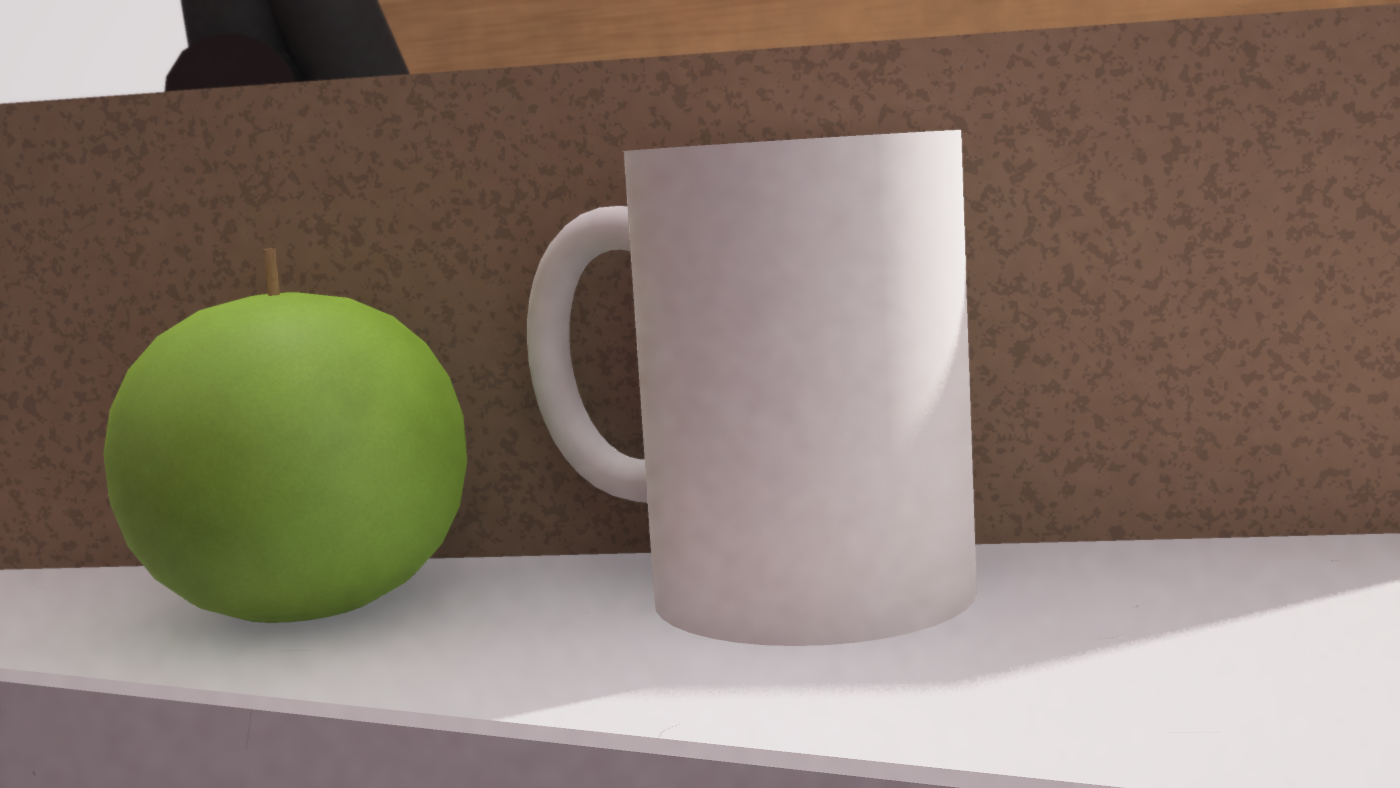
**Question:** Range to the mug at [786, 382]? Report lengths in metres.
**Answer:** 0.291 m

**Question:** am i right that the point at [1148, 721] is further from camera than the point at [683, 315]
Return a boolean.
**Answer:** false

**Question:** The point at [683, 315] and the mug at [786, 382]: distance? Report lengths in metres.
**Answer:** 0.025 m

